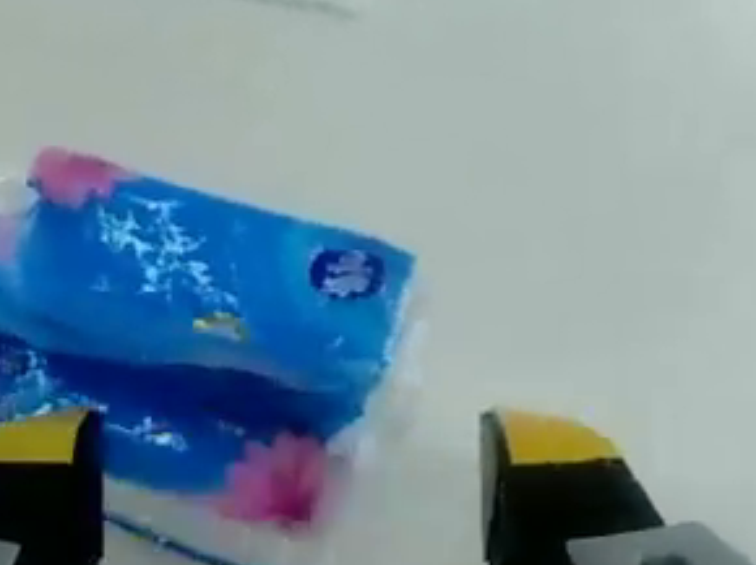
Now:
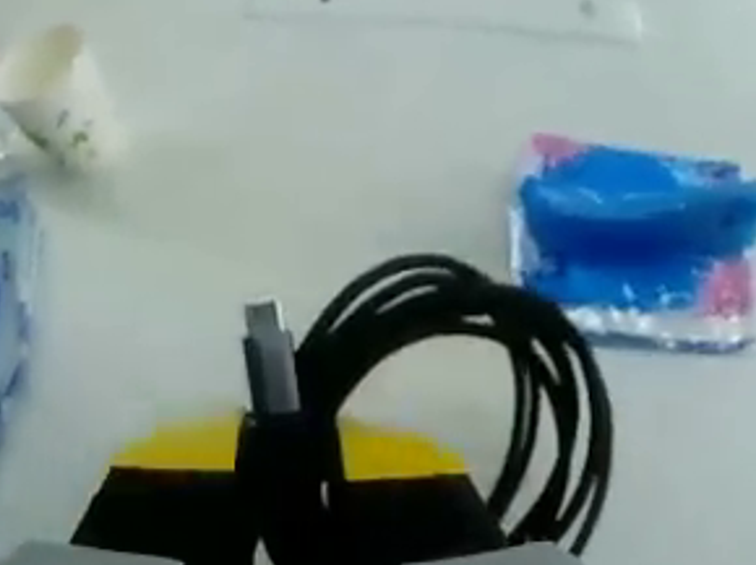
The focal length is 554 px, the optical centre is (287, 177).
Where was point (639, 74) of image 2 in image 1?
[332, 59]
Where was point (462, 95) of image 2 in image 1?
[48, 71]
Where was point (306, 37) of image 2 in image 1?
out of view
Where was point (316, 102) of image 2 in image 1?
out of view
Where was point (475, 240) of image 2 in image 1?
out of view
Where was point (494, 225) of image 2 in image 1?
out of view
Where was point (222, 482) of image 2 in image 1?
on the gripper
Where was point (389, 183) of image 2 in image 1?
out of view
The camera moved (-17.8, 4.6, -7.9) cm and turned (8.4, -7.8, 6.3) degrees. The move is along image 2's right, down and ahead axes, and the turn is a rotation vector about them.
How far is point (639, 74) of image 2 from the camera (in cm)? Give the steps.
In image 1: (332, 59)
Lens distortion: too large to triangulate
Estimated depth ~ 29.2 cm
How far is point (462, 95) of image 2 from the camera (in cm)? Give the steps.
In image 1: (48, 71)
Lens distortion: too large to triangulate
Estimated depth ~ 31.4 cm
